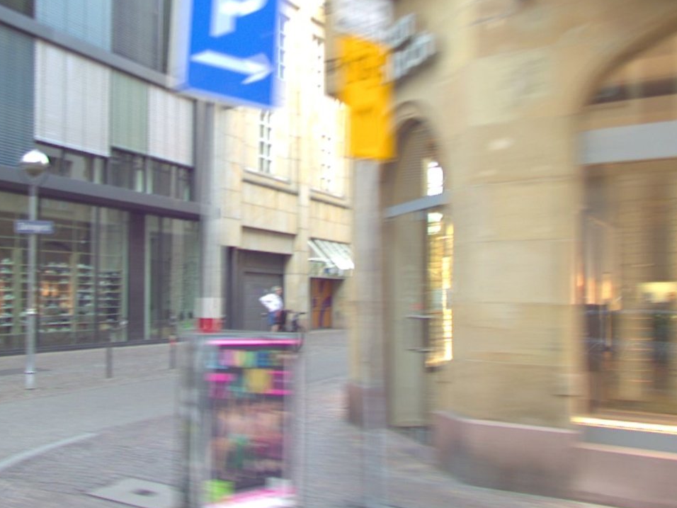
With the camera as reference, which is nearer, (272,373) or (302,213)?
(272,373)

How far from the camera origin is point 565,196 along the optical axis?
5.45 meters

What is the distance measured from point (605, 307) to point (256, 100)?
3452 millimetres

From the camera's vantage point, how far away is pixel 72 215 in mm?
17598

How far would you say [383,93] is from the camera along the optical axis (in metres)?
3.87

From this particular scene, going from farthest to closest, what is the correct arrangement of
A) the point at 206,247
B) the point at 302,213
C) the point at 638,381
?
the point at 302,213, the point at 206,247, the point at 638,381

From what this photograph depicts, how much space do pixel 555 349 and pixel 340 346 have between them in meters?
18.2

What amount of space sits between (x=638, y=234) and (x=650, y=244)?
109 mm

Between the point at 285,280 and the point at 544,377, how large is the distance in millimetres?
23503

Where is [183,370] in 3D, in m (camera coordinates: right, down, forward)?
(-3.20, 2.34, 14.16)

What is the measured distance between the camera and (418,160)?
790cm

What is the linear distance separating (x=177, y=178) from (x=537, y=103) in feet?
61.2

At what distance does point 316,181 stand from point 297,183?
2113 mm

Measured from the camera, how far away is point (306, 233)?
29068 millimetres

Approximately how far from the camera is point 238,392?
10.7 m

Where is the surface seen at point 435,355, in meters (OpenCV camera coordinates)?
(1.00, 1.06, 7.87)

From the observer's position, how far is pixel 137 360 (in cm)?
1590

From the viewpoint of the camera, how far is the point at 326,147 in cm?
3184

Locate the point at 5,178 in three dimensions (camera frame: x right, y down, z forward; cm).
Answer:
(-716, -162, 1429)

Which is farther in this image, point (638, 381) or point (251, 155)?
point (251, 155)

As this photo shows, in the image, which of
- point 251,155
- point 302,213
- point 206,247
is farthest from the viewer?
point 302,213

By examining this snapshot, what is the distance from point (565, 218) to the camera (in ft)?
17.8

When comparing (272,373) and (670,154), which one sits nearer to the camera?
(670,154)
